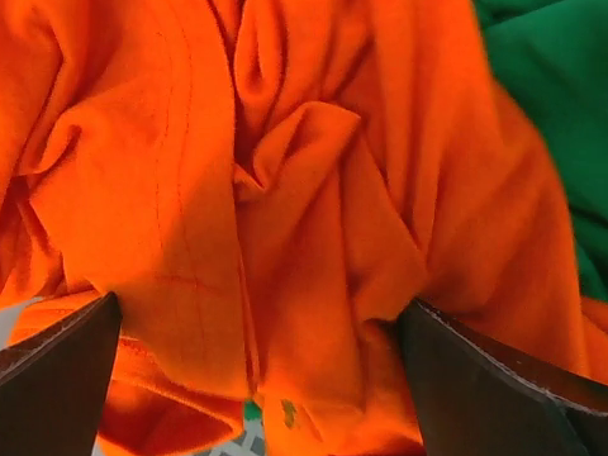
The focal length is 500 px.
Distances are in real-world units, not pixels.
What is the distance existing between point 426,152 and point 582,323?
5.6cm

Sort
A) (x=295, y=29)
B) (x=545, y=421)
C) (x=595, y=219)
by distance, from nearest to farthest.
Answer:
(x=545, y=421)
(x=295, y=29)
(x=595, y=219)

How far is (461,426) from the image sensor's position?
4.07 inches

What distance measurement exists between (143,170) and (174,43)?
1.29 inches

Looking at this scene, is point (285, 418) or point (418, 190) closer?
point (418, 190)

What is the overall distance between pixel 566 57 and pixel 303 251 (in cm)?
7.6

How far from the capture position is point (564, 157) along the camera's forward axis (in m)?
0.13

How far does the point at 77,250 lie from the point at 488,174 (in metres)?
0.11

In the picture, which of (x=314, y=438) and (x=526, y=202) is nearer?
(x=526, y=202)

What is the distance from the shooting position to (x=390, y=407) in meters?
0.14

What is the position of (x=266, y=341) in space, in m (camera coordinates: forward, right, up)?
(0.137, -0.011, -0.032)

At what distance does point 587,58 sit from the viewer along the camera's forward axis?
0.12m

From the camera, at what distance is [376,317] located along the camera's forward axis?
5.35 inches

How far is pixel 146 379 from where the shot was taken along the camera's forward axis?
15.0 centimetres

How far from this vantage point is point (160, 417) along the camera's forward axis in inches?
6.41

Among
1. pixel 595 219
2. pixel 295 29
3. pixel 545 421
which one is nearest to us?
pixel 545 421

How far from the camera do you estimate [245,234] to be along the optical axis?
12.9 centimetres

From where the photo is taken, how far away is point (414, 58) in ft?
0.39

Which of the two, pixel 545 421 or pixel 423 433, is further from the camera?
pixel 423 433

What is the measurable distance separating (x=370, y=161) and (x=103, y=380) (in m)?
0.09

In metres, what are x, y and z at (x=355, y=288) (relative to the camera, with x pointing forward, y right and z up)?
(0.133, 0.013, -0.016)

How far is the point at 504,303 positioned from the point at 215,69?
95mm

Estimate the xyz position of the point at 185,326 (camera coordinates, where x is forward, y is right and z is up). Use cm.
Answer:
(13.3, -3.3, -2.7)
